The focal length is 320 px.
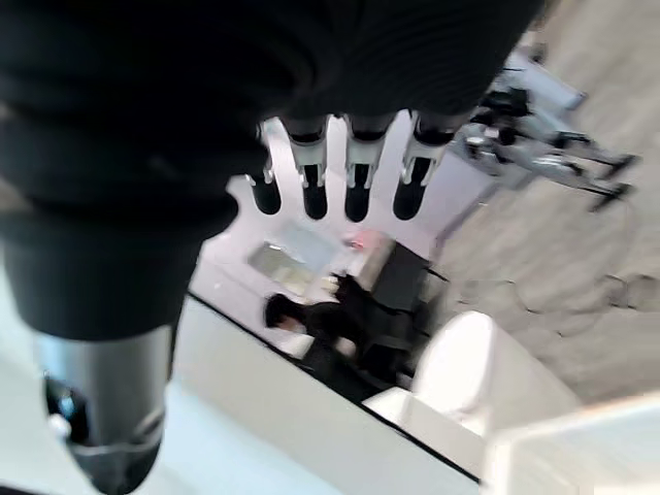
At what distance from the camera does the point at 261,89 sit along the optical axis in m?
0.06

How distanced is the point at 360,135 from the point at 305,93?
0.07 meters

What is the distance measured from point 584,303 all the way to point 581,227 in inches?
15.26

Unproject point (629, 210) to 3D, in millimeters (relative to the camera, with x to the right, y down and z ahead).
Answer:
(1137, -191, 1168)

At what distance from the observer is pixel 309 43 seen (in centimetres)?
6.2

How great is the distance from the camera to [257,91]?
62mm

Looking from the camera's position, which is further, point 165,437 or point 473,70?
point 165,437

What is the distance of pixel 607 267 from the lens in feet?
3.73

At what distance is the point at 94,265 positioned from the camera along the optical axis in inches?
2.64

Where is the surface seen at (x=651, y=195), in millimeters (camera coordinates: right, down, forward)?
(1172, -238, 1120)

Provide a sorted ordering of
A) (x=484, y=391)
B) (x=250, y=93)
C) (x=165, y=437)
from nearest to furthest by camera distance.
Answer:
1. (x=250, y=93)
2. (x=165, y=437)
3. (x=484, y=391)

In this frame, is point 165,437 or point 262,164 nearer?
point 262,164

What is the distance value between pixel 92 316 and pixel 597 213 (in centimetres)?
170.8

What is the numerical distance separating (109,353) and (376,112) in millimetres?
98

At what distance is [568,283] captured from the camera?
4.079 feet

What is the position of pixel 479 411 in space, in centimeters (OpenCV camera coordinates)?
(39.9, 36.1, 79.4)

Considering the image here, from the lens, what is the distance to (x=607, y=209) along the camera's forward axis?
4.152ft

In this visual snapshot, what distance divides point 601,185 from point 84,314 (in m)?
1.74

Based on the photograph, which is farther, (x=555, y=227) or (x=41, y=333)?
(x=555, y=227)

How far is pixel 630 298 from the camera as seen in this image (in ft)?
3.29

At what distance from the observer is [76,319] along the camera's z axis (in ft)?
0.24

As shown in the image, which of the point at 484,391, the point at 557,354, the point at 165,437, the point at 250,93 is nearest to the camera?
the point at 250,93

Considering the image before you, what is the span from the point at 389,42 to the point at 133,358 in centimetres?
9.8
